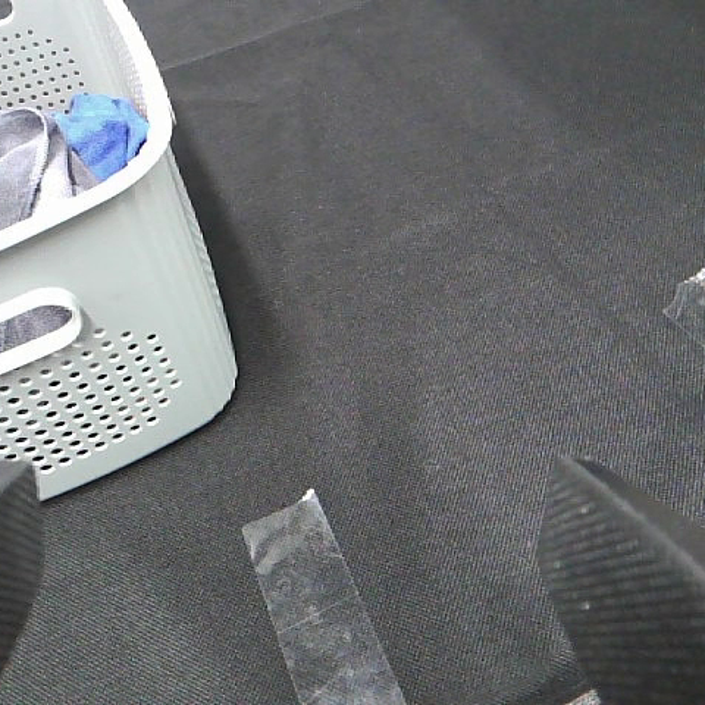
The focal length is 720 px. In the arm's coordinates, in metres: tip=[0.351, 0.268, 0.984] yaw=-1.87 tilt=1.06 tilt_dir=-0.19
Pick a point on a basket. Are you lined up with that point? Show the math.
Basket: pixel (141, 325)
Going straight down, the gripper lands: below the image
Offset right in the image ≈ -0.098 m
Offset up in the image ≈ 0.170 m
Image right, in the arm's axes = (cos(yaw), sin(yaw)) = (cos(-1.87), sin(-1.87)) = (-0.295, -0.956)
Image up, in the arm's axes = (-sin(yaw), cos(yaw)) = (0.956, -0.295)
Move = offset right × image right + offset up × image up = -0.098 × (-0.295, -0.956) + 0.170 × (0.956, -0.295) = (0.191, 0.044) m
Goal = tip + move = (0.351, 0.268) + (0.191, 0.044) = (0.542, 0.312) m
Distance to move = √(0.191² + 0.044²) = 0.196 m
Lined up (within 0.02 m)? 0.196 ≥ 0.02, so no
